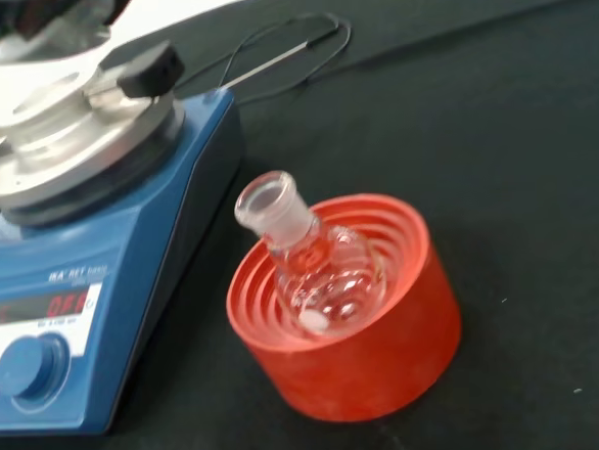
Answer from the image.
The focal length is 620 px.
Please report the distance between the lens and the surface at (247, 17). [mm] -> The surface at (247, 17) sits about 772 mm away.
What's the 3D distance the blue stirrer hotplate located at (72, 286) to the red ribbed stand located at (377, 362) (mm)? -> Roughly 181 mm in a straight line.
Which one is more distant from the lens: the red ribbed stand located at (377, 362) or the blue stirrer hotplate located at (72, 286)? -> The blue stirrer hotplate is further.
Which of the surface at (309, 302) and the surface at (218, 16) is at the front, depth-wise? -> The surface at (309, 302), it seems.
The surface at (247, 17) and the surface at (41, 308): distance (mm)? -> Around 530 mm, point to point.
